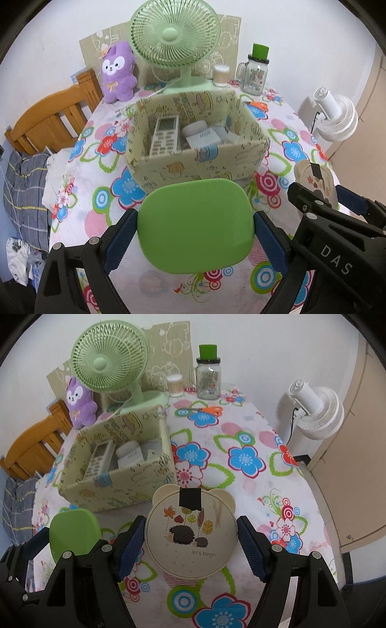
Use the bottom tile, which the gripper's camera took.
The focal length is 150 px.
1. Depth of the green case seen at [73, 533] from the viewer in metres?
0.105 metres
2. Estimate how far the spot at pixel [218, 418] lies from the spot at pixel [76, 440] in the physical scene. Measure in metres.
0.349 metres
3. How far is the green case seen at [73, 533] to the spot at pixel [147, 522] in metres?
0.086 metres
